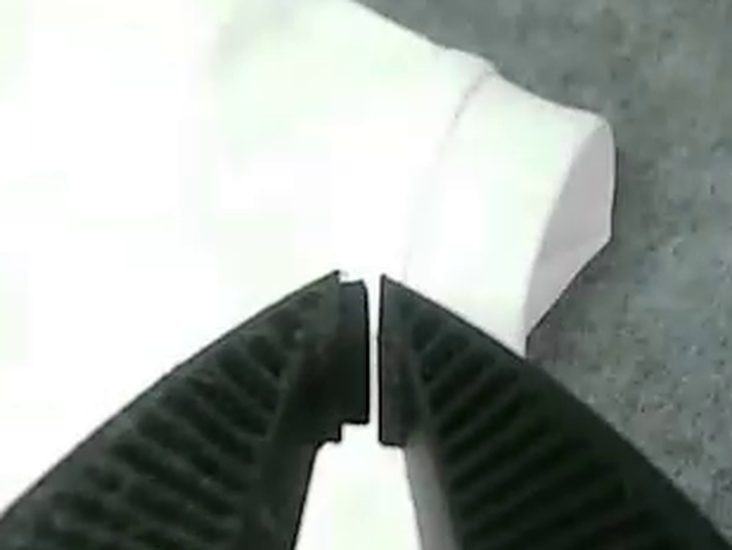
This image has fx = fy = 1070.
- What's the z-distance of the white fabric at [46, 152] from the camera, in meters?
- Roughly 0.181m.
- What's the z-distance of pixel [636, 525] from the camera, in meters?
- Roughly 0.092m.
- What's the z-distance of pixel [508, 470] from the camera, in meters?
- Roughly 0.099m.
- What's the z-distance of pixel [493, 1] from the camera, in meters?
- Roughly 0.168m.
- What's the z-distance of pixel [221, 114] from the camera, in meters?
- Roughly 0.171m.
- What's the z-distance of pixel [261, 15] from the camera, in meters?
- Roughly 0.165m.
